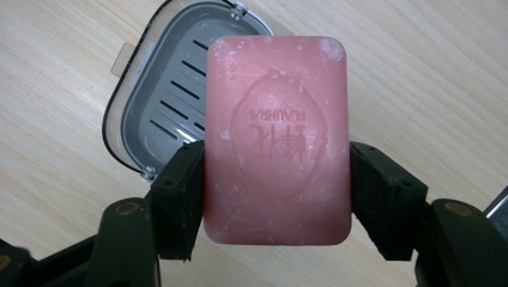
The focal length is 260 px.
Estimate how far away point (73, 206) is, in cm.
23.1
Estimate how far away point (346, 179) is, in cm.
9.1
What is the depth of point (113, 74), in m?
0.215
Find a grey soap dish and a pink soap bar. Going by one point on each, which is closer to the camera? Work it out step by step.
Grey soap dish: at (153, 115), depth: about 18.9 cm
Pink soap bar: at (277, 177), depth: about 8.8 cm
Compare the depths: 8.8 < 18.9
Closer to the camera: pink soap bar
